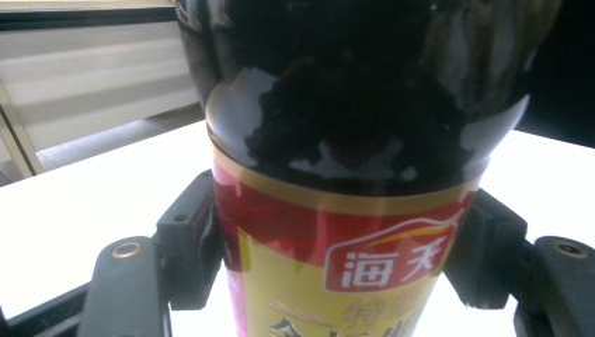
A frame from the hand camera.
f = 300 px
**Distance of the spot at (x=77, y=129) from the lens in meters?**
1.22

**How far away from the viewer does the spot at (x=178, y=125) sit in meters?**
1.65

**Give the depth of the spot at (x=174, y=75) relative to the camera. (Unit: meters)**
1.47

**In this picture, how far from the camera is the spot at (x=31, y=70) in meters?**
1.04

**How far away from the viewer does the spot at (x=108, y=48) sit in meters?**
1.19

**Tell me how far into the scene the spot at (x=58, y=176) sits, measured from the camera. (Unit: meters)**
0.30

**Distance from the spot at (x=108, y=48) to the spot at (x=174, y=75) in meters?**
0.32

